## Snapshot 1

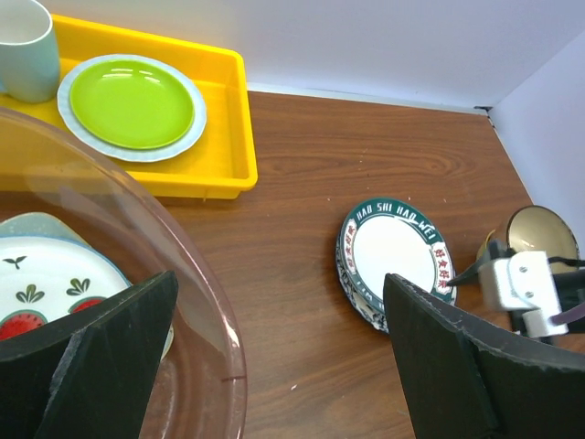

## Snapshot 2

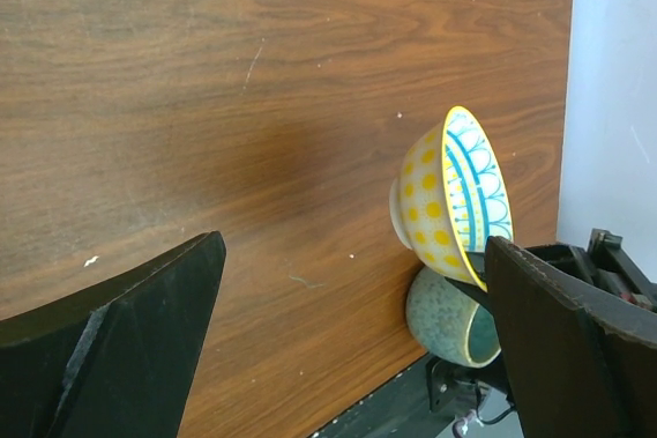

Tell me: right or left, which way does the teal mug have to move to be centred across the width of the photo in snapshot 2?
left
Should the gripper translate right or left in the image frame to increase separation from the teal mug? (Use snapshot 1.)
right
